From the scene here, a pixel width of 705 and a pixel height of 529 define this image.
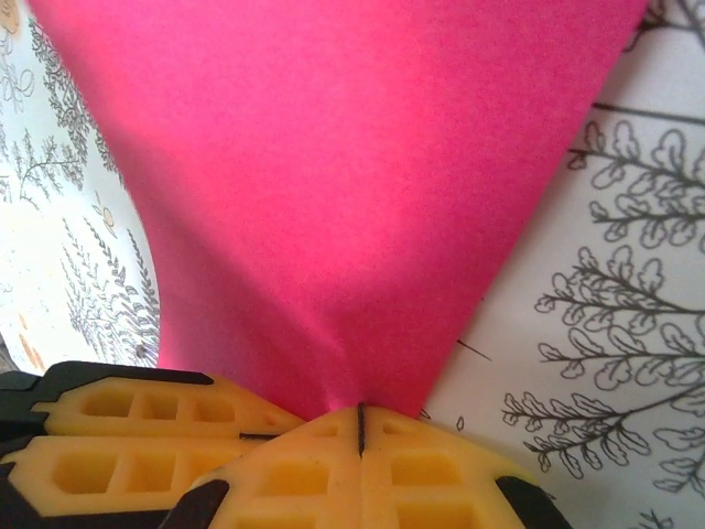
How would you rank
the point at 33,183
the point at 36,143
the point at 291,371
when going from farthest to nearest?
the point at 33,183, the point at 36,143, the point at 291,371

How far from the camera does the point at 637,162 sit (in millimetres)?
48

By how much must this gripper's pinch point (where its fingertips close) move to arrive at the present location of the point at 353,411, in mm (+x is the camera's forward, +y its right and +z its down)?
(-7, -2, -6)

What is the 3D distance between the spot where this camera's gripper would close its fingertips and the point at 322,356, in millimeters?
18

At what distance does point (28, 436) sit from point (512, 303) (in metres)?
0.095

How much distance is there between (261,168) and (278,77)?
0.058ft

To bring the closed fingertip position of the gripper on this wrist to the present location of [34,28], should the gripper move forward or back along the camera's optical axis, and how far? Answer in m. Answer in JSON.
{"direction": "forward", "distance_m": 0.053}

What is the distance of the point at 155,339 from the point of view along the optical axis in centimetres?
16.7

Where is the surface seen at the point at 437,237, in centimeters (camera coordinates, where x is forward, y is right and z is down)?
(6.5, 1.2, -0.4)

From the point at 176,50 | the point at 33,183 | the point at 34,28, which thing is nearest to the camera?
the point at 176,50

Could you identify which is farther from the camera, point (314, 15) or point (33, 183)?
point (33, 183)

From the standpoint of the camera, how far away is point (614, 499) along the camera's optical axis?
0.063 m

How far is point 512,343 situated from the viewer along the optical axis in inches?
2.59

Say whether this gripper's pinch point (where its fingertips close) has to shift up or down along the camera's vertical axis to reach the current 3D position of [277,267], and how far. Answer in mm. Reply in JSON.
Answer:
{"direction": "up", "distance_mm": 35}

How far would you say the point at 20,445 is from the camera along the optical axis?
0.083 m

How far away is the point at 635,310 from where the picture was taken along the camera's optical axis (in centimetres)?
5.3

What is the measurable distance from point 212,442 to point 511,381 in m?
0.065

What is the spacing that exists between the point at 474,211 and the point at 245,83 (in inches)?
1.89

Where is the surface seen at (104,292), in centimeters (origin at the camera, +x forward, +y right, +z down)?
(19.1, -11.3, 1.3)

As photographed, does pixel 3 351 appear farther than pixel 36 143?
Yes

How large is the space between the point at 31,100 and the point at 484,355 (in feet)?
0.660

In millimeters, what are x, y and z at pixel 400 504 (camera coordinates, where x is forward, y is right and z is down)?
(56, 6, 32)

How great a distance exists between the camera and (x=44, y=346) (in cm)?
34.0

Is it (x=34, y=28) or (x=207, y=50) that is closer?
(x=207, y=50)

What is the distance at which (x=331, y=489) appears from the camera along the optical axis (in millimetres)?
60

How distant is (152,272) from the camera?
0.148 meters

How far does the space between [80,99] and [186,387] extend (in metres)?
0.103
